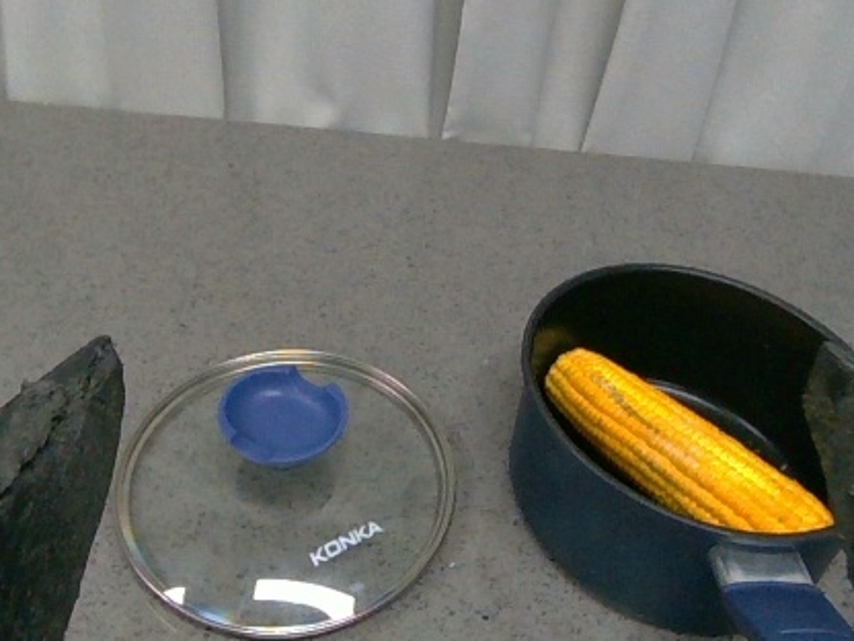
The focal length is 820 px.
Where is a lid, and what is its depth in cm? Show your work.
Location: (286, 487)
Endpoints: (145, 587), (419, 404)
Span in pixels = √((419 − 145)² + (587 − 404)²) = 329 px
True span ≈ 17.0 cm
Distance from the camera = focal length × true span / span in pixels = 820 × 17.0 / 329 = 42.4 cm
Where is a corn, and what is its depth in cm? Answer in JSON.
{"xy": [668, 450], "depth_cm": 37.5}
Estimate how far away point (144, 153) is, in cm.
68.8
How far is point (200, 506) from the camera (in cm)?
40.3
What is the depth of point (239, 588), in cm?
36.8
